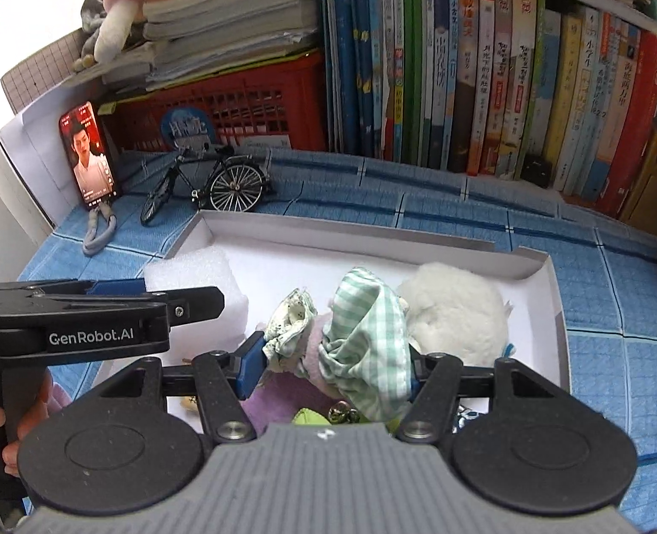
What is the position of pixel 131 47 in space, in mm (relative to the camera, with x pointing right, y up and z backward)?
(-230, 255, -247)

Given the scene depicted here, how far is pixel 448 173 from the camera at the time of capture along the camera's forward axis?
301 mm

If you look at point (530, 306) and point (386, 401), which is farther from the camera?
point (530, 306)

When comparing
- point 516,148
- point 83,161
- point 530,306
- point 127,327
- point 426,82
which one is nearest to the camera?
point 127,327

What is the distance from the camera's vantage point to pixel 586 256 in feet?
0.753

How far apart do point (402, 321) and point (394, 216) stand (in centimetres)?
20.4

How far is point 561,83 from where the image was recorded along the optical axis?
22.1 centimetres

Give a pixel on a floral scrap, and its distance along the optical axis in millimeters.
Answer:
[291, 328], 131 millimeters

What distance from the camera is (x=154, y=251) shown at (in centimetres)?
29.4

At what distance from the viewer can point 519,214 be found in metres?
0.274

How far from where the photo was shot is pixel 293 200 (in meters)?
0.328

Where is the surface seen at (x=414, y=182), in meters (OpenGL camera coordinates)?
(0.088, 0.087, -0.309)

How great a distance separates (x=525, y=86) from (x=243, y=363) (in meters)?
0.346

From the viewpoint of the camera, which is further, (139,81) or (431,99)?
(139,81)

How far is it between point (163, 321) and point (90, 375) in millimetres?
198

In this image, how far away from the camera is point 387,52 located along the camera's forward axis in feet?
0.803

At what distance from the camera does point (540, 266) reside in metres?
0.205

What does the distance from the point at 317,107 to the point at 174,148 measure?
226 mm
